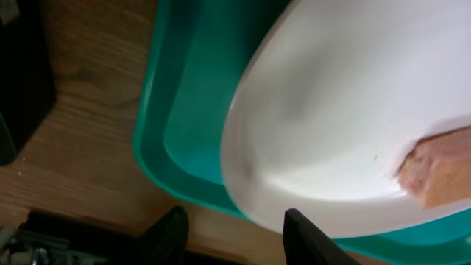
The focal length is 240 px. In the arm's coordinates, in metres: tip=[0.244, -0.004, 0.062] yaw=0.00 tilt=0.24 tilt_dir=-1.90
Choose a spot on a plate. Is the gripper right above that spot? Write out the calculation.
Plate: at (354, 87)
Going straight down, the gripper lands at: (242, 129)
Gap right in the picture ≈ 0.056 m
Gap up in the picture ≈ 0.028 m
Picture right, in the arm's axes = (cos(yaw), sin(yaw)) = (cos(0.00), sin(0.00)) = (1.000, 0.000)
Picture up, in the arm's axes = (-sin(yaw), cos(yaw)) = (0.000, 1.000)
Move = gap right × picture right + gap up × picture up = 0.056 × (1.000, 0.000) + 0.028 × (0.000, 1.000) = (0.056, 0.028) m
Goal = tip + move = (0.244, -0.004) + (0.056, 0.028) = (0.300, 0.024) m
Length of the move = √(0.056² + 0.028²) = 0.063 m
Lined up (within 0.02 m)? 0.063 ≥ 0.02, so no
